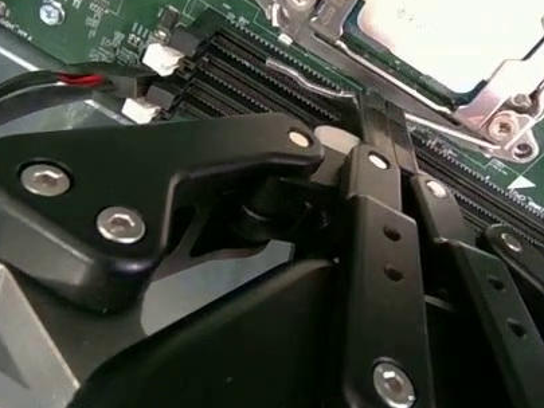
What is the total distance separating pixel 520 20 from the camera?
4.99 inches

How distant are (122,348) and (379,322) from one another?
3.3cm

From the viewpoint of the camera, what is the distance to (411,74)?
0.150 metres

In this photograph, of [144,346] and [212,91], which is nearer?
[144,346]

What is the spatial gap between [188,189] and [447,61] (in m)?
0.085

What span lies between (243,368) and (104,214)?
0.028 m

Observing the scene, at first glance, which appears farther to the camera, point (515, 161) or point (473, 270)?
point (515, 161)

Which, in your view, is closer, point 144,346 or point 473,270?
point 144,346

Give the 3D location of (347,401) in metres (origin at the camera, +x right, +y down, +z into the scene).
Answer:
(0.009, 0.022, 0.062)

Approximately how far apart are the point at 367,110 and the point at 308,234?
50 mm

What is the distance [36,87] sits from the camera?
0.140 meters

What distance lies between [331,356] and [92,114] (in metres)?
0.135

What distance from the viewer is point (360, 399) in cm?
6.2

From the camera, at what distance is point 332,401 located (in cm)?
6.4

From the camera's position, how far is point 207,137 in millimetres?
100

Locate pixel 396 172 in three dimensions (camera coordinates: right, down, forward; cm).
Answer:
(2.9, -0.7, 11.9)

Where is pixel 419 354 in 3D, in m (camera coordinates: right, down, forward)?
(0.020, 0.020, 0.070)

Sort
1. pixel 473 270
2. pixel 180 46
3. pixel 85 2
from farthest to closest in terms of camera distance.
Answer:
pixel 85 2 > pixel 180 46 > pixel 473 270

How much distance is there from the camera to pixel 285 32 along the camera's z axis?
0.151 m

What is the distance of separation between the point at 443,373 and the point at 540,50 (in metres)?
0.095

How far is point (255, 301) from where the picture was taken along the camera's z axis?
0.077 m

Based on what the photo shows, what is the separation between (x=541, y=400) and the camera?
0.070m

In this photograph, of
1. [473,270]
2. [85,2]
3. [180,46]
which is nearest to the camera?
[473,270]
